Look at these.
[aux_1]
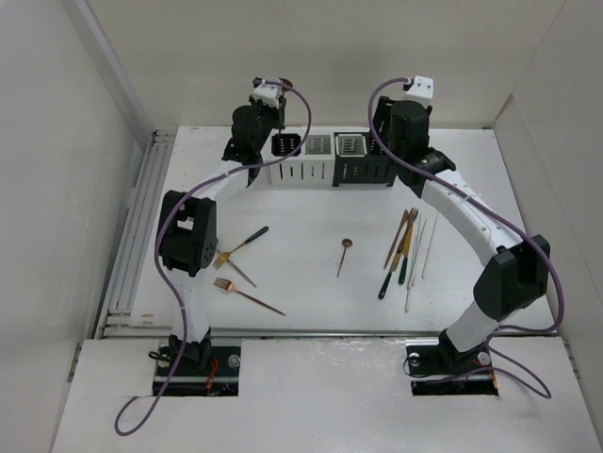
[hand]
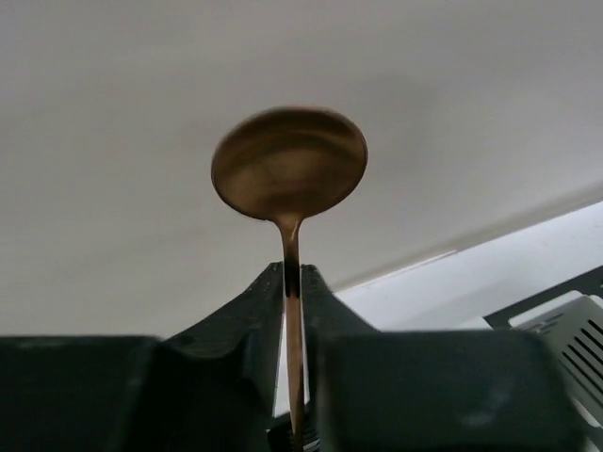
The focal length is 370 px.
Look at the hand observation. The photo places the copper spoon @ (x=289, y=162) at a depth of 13.5 cm.
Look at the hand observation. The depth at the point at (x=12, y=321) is 30.9 cm.
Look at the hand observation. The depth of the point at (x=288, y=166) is 13.5 cm.
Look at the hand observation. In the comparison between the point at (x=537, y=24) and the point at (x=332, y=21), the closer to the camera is the point at (x=332, y=21).
